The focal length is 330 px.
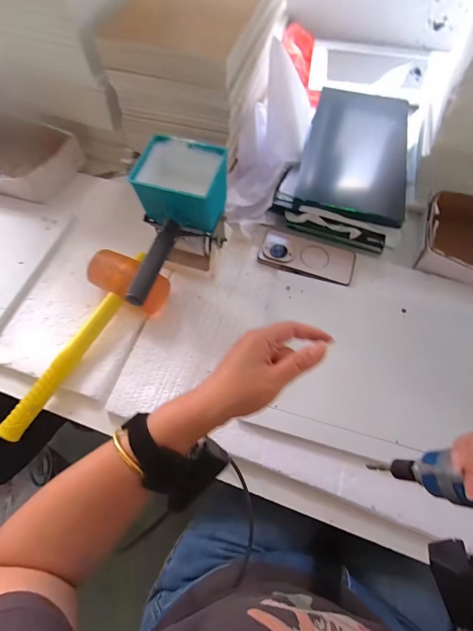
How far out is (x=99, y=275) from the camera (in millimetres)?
492

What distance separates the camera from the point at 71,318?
524mm

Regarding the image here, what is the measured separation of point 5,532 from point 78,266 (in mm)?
411

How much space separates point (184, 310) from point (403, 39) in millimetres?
1135

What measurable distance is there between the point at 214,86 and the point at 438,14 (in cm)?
90.2

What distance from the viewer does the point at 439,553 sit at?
28.6 centimetres

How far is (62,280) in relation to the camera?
559 mm

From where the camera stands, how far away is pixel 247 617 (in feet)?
0.751

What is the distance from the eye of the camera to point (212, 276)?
1.845 ft

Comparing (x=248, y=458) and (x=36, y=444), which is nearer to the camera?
(x=248, y=458)

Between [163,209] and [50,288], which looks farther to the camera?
[50,288]

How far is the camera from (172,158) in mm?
492

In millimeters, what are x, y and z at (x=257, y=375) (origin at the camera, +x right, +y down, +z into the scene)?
(19, 52, 281)

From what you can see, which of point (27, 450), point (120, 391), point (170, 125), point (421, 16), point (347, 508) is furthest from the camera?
point (421, 16)

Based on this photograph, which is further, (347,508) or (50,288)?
(50,288)

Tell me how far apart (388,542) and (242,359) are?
314 mm

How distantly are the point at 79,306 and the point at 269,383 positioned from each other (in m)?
0.389

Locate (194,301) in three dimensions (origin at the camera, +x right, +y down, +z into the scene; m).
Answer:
(-0.069, -0.023, 0.544)

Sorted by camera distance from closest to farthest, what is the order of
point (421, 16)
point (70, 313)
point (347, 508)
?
point (347, 508)
point (70, 313)
point (421, 16)

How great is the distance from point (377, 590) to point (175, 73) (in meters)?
0.759

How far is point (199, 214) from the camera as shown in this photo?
0.435m

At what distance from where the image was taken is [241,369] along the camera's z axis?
284 millimetres

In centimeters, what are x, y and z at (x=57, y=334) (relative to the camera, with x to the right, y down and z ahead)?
(-28.1, 2.9, 51.1)
